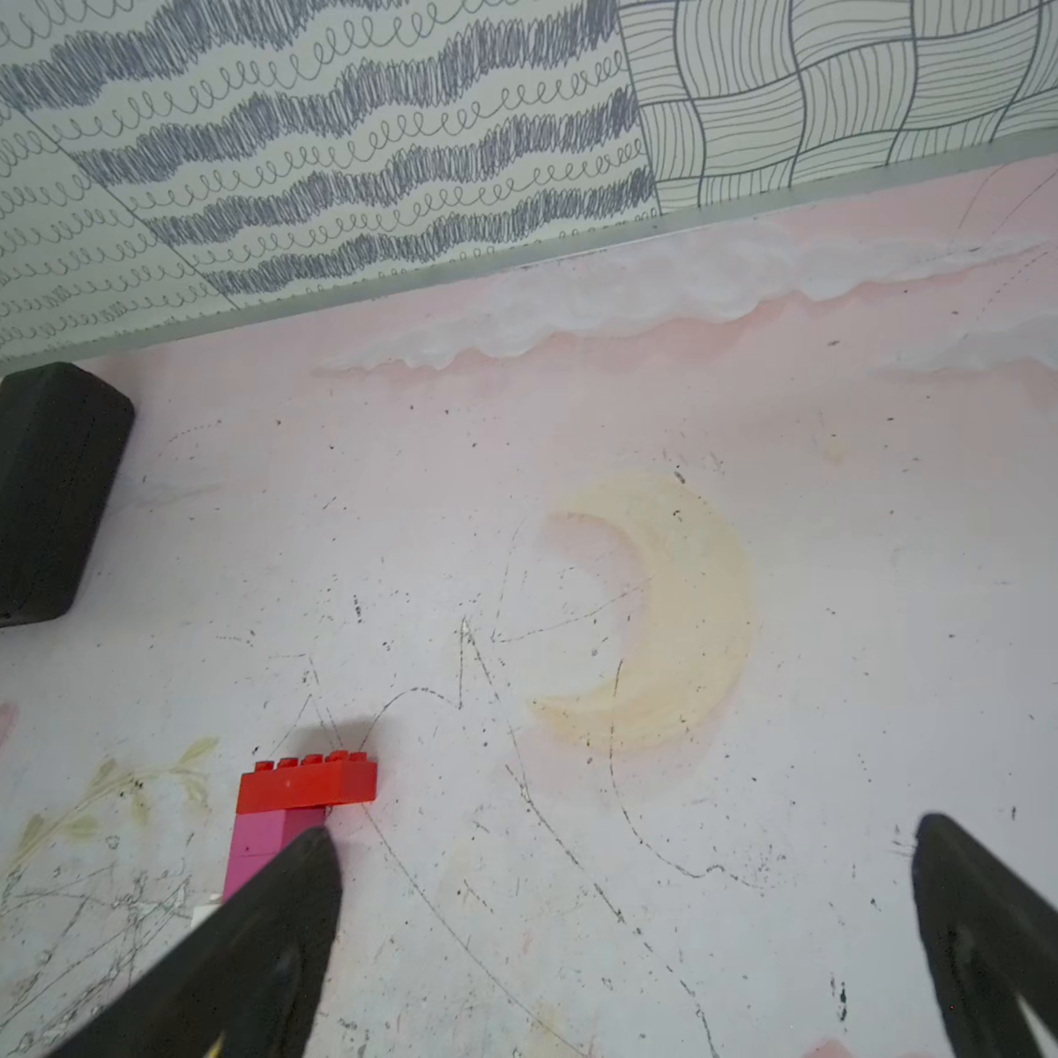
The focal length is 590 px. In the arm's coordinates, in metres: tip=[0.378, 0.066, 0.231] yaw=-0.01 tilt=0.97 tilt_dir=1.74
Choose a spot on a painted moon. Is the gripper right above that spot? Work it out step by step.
Painted moon: at (681, 666)
Going straight down, the gripper lands at: (730, 853)
Offset right in the picture ≈ -0.020 m
Offset up in the picture ≈ 0.082 m
Picture right, in the arm's axes = (cos(yaw), sin(yaw)) = (cos(-0.01), sin(-0.01)) = (1.000, -0.010)
Picture up, in the arm's axes = (-sin(yaw), cos(yaw)) = (0.010, 1.000)
Move = offset right × picture right + offset up × picture up = -0.020 × (1.000, -0.010) + 0.082 × (0.010, 1.000) = (-0.019, 0.082) m
Goal = tip + move = (0.378, 0.066) + (-0.019, 0.082) = (0.359, 0.148) m
Length of the move = √((-0.019)² + 0.082²) = 0.084 m
Lined up (within 0.02 m)? 0.084 ≥ 0.02, so no
